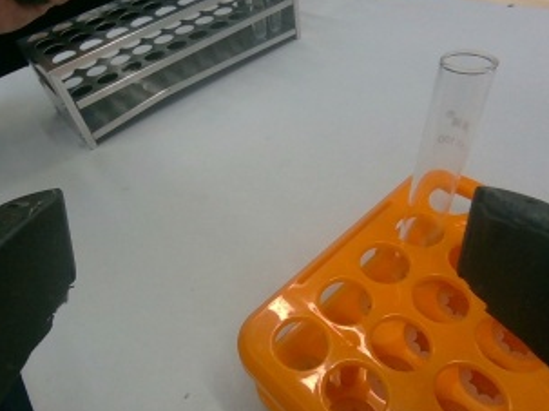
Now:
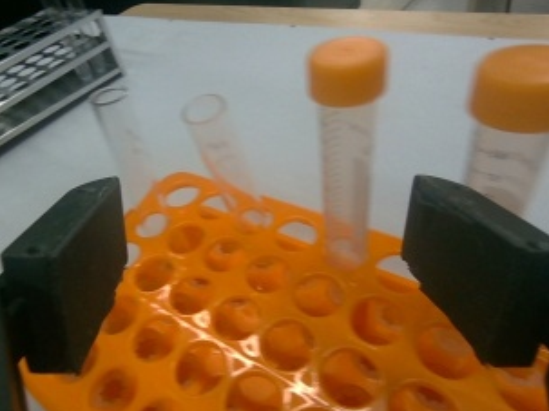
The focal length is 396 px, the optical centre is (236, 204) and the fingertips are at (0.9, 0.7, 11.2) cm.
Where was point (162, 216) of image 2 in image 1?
[424, 220]
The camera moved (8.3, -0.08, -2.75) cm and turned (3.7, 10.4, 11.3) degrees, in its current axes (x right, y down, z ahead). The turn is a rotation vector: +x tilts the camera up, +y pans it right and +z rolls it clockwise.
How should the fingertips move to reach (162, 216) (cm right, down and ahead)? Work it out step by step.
Same point in image 1: (424, 220)
Lens distortion: small
Without the rotation = (424, 220) rotated by (-3.7, -10.4, -11.3) degrees = (345, 216)
Disparity in x = 345 - 162 = 183 px
Pixels from centre = 345 - 236 = 109 px
Depth = (focal length · move right - pixels from centre · move ahead) / disparity = (396 · 8.3 - 109 · (-2.75)) / 183 = (3286.8 - (-299.75)) / 183 = 3586.55 / 183 = 19.6 cm
Right of the camera = (x - centre x) · depth / focal length = (162 - 236) · 19.6 / 396 = -3.7 cm
Down from the camera = (y - centre y) · depth / focal length = (216 - 204) · 19.6 / 396 = 0.6 cm
From the fingertips = (right, down, depth) - fingertips = (-3.7, 0.6, 19.6) - (0.9, 0.7, 11.2) = (-4.6, -0.1, 8.4) cm
Between the fingers? no
